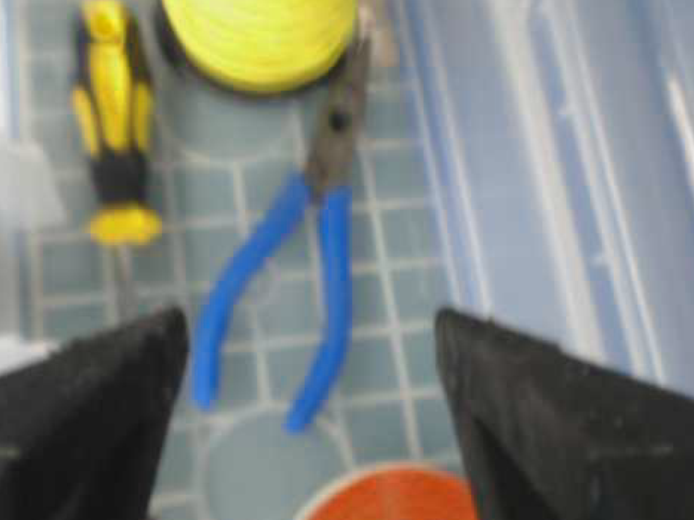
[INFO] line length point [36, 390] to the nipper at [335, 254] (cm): 24.5
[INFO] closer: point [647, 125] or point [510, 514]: point [510, 514]
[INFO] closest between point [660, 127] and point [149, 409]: point [149, 409]
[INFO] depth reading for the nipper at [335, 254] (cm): 35.0
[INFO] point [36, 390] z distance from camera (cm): 10.7
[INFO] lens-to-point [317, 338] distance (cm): 34.4
